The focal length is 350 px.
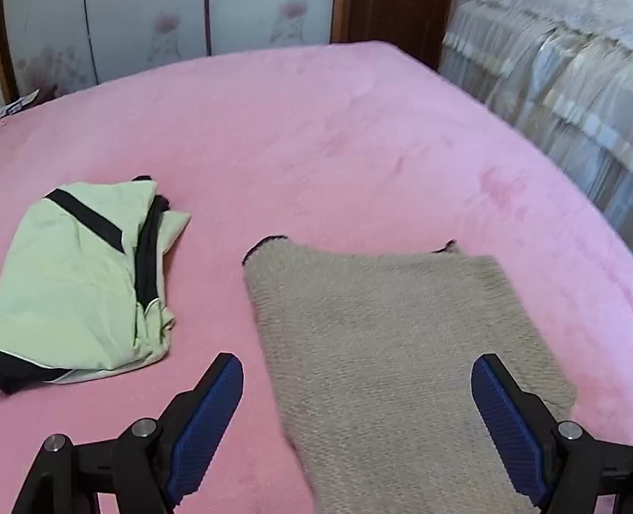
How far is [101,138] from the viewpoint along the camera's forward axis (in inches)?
27.74

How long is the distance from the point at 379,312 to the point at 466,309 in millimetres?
99

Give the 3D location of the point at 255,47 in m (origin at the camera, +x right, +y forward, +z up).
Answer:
(-0.373, 1.672, 1.174)

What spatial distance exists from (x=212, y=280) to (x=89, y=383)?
19.4cm

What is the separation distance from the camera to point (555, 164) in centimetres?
96.5

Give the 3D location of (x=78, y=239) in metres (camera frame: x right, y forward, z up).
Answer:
(-0.339, 0.403, 0.028)

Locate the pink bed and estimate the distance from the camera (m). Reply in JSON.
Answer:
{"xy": [355, 140], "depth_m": 0.630}

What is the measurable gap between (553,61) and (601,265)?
0.972 m

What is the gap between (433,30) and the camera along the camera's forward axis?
2271 mm

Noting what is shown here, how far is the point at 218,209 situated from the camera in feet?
1.623

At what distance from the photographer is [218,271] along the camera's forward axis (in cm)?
41.1

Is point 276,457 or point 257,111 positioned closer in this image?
point 276,457

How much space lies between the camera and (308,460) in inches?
10.07

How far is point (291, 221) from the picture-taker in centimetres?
47.2

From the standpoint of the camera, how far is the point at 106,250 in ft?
1.292

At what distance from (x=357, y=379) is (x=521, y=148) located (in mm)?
623

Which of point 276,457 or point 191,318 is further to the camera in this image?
point 191,318

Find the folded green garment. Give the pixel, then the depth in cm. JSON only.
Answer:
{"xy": [81, 281], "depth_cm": 36.0}
